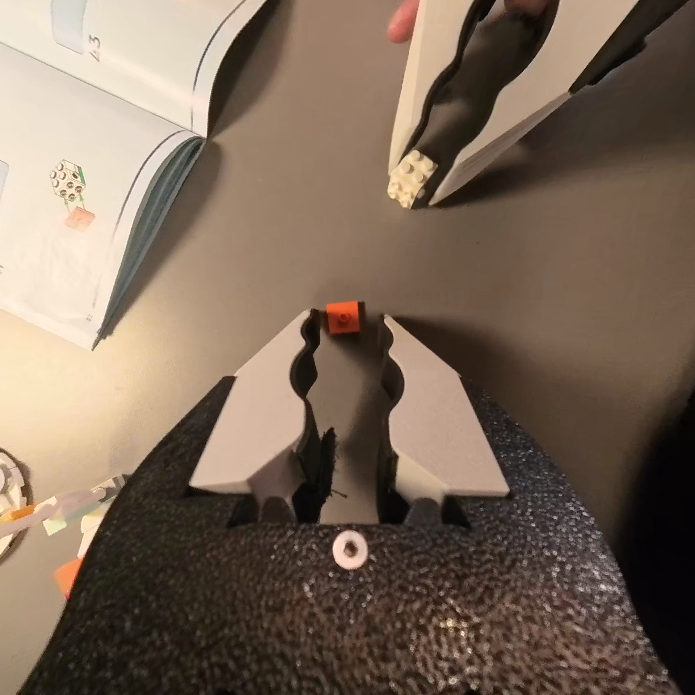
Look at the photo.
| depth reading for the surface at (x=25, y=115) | 5.6 inches |
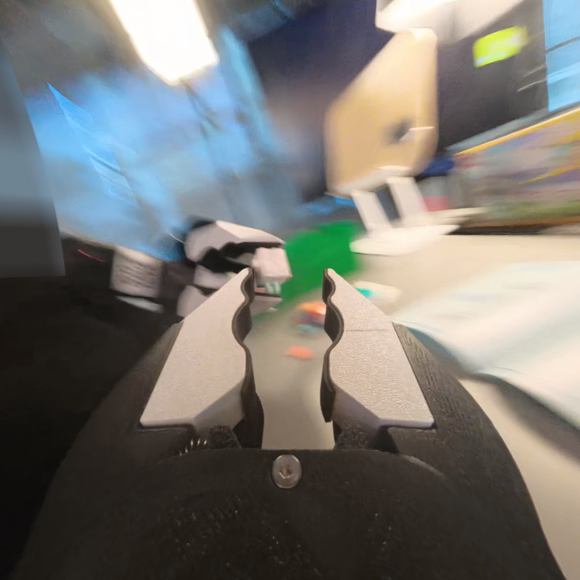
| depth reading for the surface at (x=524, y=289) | 9.7 inches |
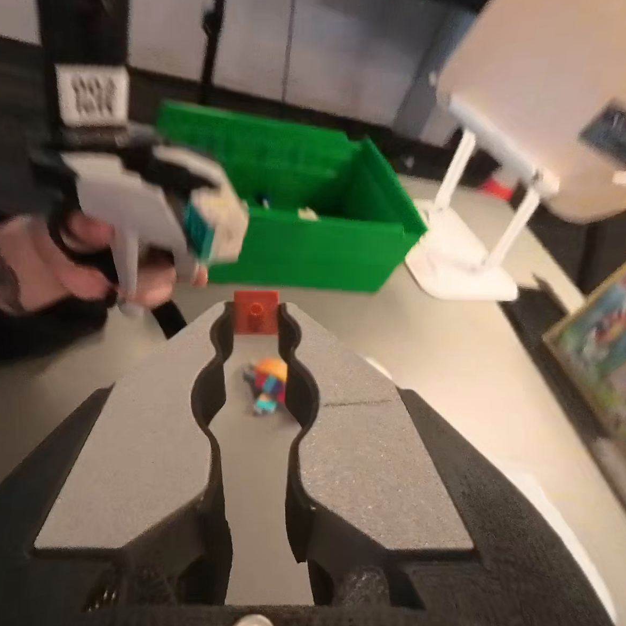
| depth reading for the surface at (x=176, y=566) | 2.6 inches |
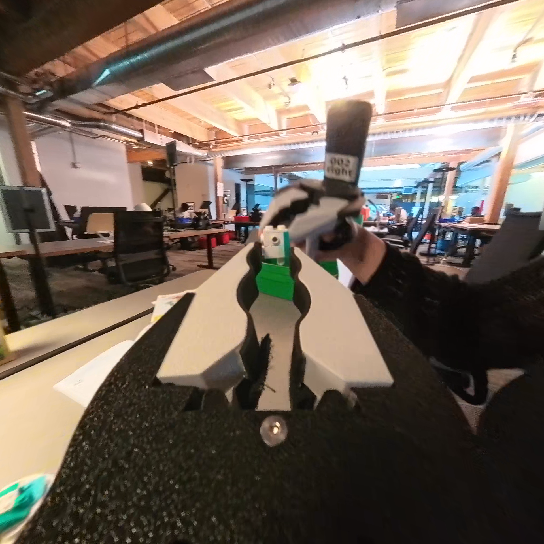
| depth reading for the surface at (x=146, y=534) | 1.5 inches |
